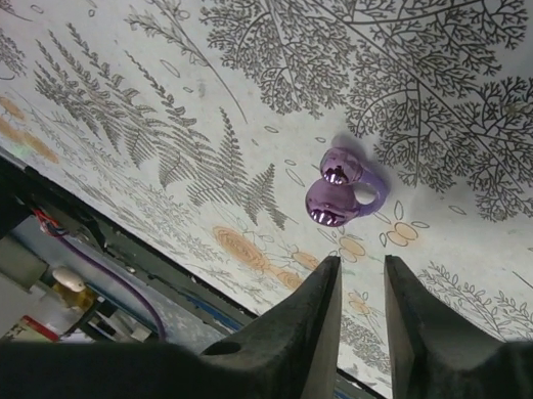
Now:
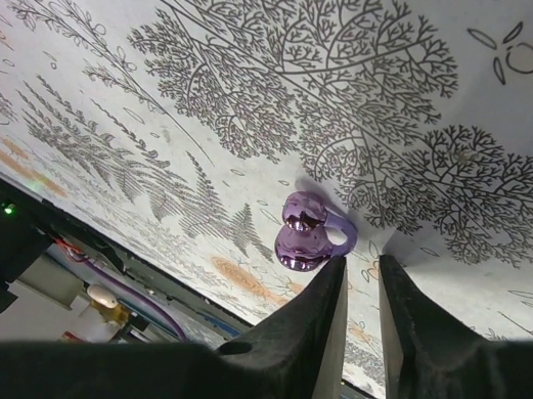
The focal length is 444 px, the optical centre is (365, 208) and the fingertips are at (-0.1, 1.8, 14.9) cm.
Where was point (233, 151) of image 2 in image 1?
[273, 106]
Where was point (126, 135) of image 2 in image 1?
[154, 90]
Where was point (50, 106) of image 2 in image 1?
[72, 59]
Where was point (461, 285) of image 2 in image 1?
[482, 245]
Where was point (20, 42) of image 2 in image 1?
out of view
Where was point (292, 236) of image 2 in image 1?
[324, 191]
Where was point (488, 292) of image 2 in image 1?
[507, 250]
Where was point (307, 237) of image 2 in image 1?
[339, 193]
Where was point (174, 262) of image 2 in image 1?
[167, 235]
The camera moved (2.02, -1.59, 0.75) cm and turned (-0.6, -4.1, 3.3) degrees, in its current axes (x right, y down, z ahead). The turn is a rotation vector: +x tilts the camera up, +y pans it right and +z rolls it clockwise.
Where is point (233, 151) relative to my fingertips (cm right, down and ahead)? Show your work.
In image 1: (273, 106)
Lens distortion: small
Corrected for the turn = (273, 106) rotated by (0.6, 4.1, -3.3) degrees = (300, 107)
Disparity in x = 300 - 233 = 67 px
Pixels from centre = 300 - 365 = -65 px
Depth = (focal length × move right - pixels from centre × move ahead) / disparity = (444 × 2.02 - (-65) × 0.75) / 67 = (896.88 - (-48.75)) / 67 = 945.63 / 67 = 14.1 cm
Right of the camera = (x - centre x) × depth / focal length = (233 - 365) × 14.1 / 444 = -4.2 cm
Down from the camera = (y - centre y) × depth / focal length = (151 - 208) × 14.1 / 444 = -1.8 cm
Offset = (right, down, depth) - fingertips = (-4.2, -1.8, 14.1) - (-0.1, 1.8, 14.9) = (-4.1, -3.6, -0.8) cm
Between the fingers? no
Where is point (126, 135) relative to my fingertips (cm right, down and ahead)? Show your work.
In image 1: (154, 90)
Lens distortion: small
Corrected for the turn = (154, 90) rotated by (0.6, 4.1, -3.3) degrees = (185, 100)
Disparity in x = 185 - 126 = 59 px
Pixels from centre = 185 - 365 = -180 px
Depth = (focal length × move right - pixels from centre × move ahead) / disparity = (444 × 2.02 - (-180) × 0.75) / 59 = (896.88 - (-135)) / 59 = 1031.88 / 59 = 17.5 cm
Right of the camera = (x - centre x) × depth / focal length = (126 - 365) × 17.5 / 444 = -9.4 cm
Down from the camera = (y - centre y) × depth / focal length = (135 - 208) × 17.5 / 444 = -2.9 cm
Offset = (right, down, depth) - fingertips = (-9.4, -2.9, 17.5) - (-0.1, 1.8, 14.9) = (-9.3, -4.7, 2.6) cm
Between the fingers? no
